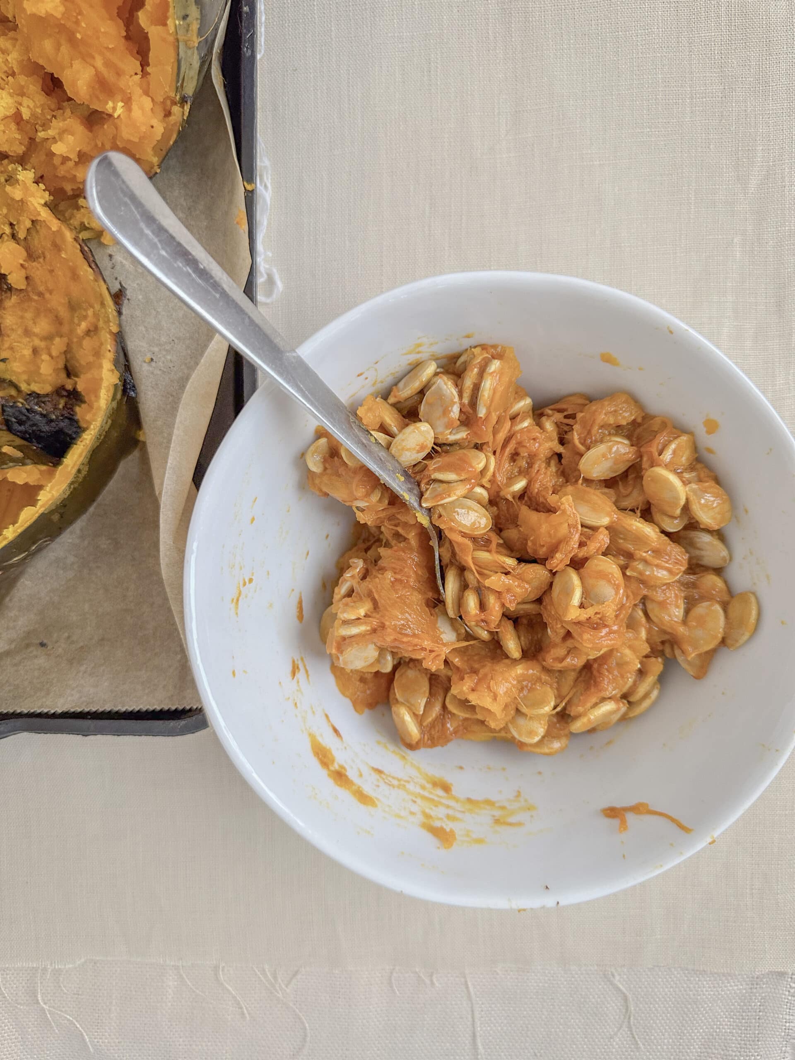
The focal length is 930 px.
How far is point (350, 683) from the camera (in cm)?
37.2
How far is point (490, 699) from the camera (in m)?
0.340
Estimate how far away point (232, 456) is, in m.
0.318
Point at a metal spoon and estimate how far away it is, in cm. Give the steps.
Location: (232, 313)
Edges: (89, 167), (442, 596)
Size in pixels = √((442 - 89)² + (596 - 167)²) = 556 px
True size ≈ 15.8 cm
Depth = focal length · true size / size in pixels = 930 · 15.8 / 556 = 26.4 cm
